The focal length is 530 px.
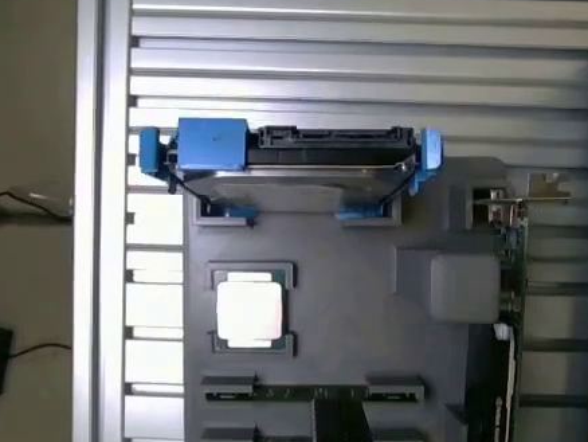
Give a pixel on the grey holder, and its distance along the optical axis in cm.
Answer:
(345, 245), 35.3 cm

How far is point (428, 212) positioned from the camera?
35.3 cm

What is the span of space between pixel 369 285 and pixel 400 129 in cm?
16.3

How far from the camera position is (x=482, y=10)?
369 millimetres

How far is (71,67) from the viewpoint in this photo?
123.8 centimetres

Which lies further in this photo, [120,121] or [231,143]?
[120,121]

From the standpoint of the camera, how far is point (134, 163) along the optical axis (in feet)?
1.218

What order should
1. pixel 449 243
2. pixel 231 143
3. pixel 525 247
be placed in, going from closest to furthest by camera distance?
1. pixel 231 143
2. pixel 525 247
3. pixel 449 243

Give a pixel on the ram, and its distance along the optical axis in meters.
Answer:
(269, 394), 0.342 meters

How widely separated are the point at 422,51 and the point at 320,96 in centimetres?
7.6

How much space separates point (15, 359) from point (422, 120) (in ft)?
3.883

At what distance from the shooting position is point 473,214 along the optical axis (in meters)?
0.317

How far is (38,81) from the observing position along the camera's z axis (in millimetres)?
1239

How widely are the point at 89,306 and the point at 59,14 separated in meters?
1.102

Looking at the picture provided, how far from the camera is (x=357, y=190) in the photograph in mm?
250

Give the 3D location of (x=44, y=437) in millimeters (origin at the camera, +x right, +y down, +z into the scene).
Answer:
(-586, 508, 1198)

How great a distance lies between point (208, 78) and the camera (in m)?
0.372

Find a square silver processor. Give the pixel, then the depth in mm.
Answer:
[250, 311], 340 mm

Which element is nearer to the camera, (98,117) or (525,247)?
(525,247)

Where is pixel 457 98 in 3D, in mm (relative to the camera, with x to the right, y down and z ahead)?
(111, -82, 366)
